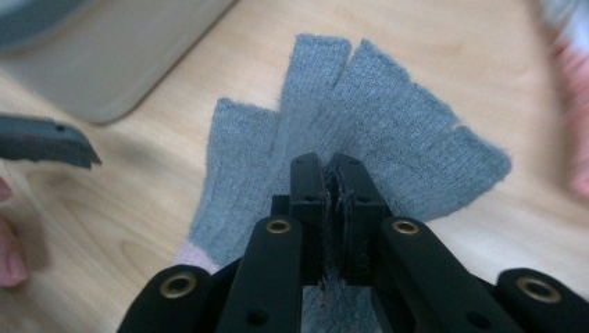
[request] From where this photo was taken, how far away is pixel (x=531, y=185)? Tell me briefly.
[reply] 165 mm.
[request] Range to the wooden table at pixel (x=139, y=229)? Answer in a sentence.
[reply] The wooden table at pixel (x=139, y=229) sits about 172 mm away.
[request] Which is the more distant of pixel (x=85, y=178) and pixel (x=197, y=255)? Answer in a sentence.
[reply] Pixel (x=85, y=178) is further away.
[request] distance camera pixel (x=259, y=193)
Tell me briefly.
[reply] Close to 174 mm.
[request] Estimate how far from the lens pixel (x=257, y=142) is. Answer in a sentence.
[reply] Its depth is about 186 mm.
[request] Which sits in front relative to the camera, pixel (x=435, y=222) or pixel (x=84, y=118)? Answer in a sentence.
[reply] It looks like pixel (x=435, y=222) is nearer.
